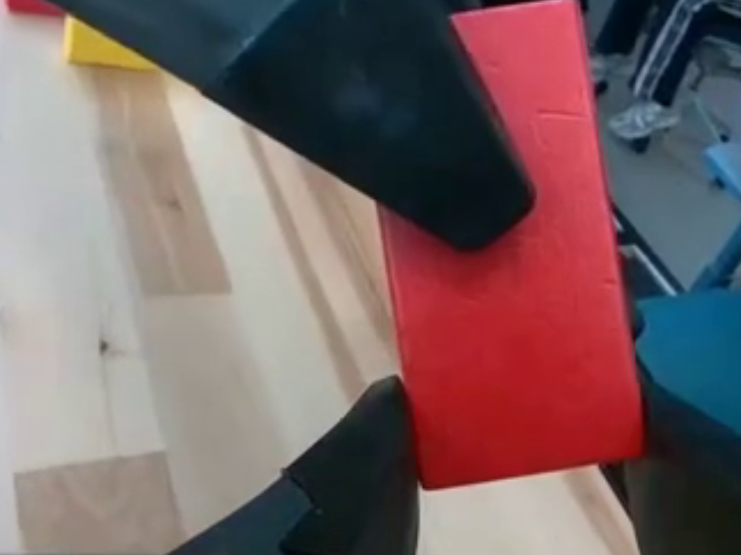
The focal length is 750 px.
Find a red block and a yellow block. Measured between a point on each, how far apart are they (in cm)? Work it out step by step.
Red block: at (510, 308), depth ≈ 9.3 cm
Yellow block: at (81, 51), depth ≈ 39.1 cm
Difference across the image ≈ 24.3 cm
Depth difference = 39.1 − 9.3 = 29.8 cm
Total distance = √(difference across the image² + depth difference²) = √(24.3² + 29.8²) = 38.5 cm
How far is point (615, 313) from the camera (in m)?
0.093
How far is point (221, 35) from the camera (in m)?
0.082
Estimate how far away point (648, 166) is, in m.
2.636
